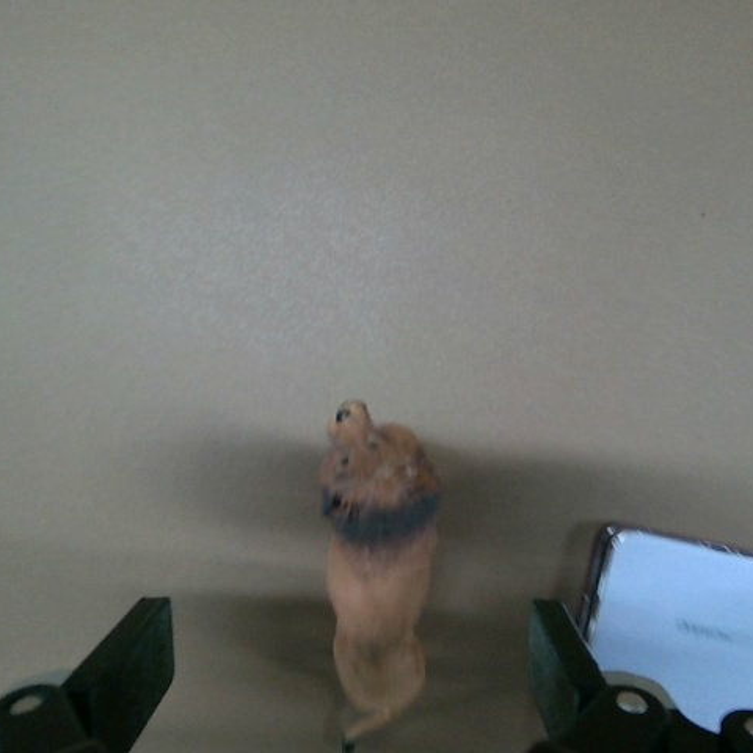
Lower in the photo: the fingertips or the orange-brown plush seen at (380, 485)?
the fingertips
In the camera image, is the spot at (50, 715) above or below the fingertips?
below
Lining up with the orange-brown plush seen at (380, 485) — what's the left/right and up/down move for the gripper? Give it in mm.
right by 8 mm and up by 39 mm
